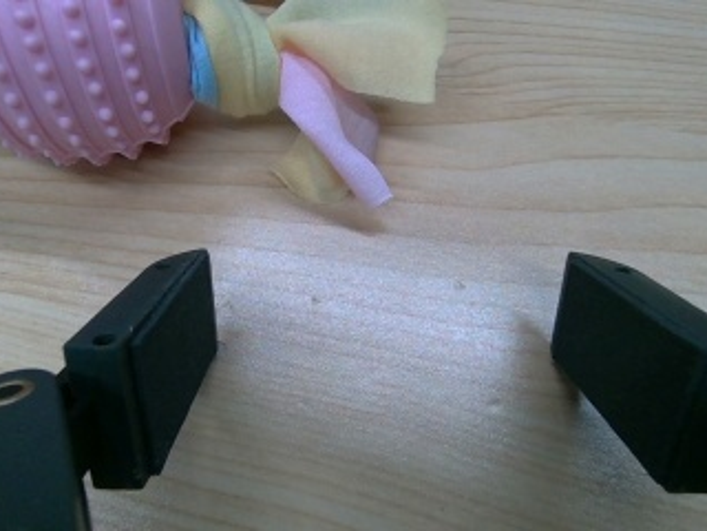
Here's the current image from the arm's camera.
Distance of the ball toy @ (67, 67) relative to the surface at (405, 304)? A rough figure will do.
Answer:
approx. 3 inches
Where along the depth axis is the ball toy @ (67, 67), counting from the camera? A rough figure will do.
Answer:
approx. 3 inches
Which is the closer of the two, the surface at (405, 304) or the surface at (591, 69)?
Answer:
the surface at (405, 304)
